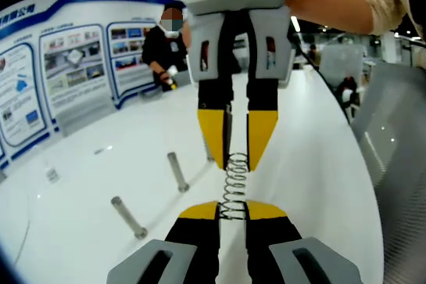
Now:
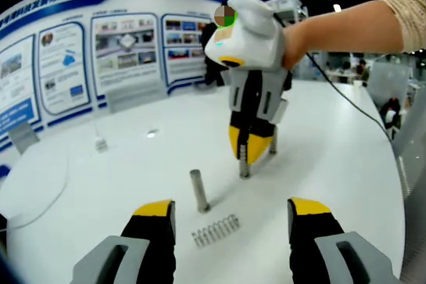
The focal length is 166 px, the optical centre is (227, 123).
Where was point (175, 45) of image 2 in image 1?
[122, 55]
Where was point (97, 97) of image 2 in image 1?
[52, 121]
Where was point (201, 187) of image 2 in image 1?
[127, 214]
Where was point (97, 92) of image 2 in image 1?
[51, 115]
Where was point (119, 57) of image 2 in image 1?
[68, 75]
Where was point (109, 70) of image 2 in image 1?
[60, 90]
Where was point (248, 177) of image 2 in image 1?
[187, 191]
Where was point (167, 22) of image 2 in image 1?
[113, 31]
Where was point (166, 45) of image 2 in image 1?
[112, 56]
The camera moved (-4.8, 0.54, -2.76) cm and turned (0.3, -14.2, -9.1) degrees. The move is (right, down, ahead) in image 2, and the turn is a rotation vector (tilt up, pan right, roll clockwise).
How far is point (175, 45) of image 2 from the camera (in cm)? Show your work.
Match in image 1: (122, 55)
Lens distortion: too large to triangulate
Estimated depth ≈ 224.6 cm
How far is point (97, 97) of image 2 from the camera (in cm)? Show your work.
Match in image 1: (52, 121)
Lens distortion: too large to triangulate
Estimated depth ≈ 154.2 cm
